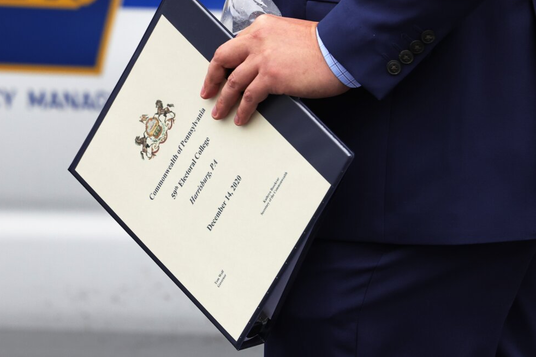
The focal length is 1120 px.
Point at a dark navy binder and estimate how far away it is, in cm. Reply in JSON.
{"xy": [276, 114], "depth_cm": 116.8}
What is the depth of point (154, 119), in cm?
123.0
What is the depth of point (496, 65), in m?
1.173
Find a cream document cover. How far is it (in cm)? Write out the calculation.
Position in the image: (201, 182)
Endpoints: (131, 71), (266, 292)
Apparent size = sqrt((266 - 131)^2 + (292 - 71)^2) = 259 px
Actual size ≈ 27.9 cm
Distance = focal length * actual size / apparent size = 1120 * 27.9 / 259 = 120.6 cm
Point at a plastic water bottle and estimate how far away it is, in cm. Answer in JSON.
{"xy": [245, 1], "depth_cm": 125.0}
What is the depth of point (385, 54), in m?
1.118
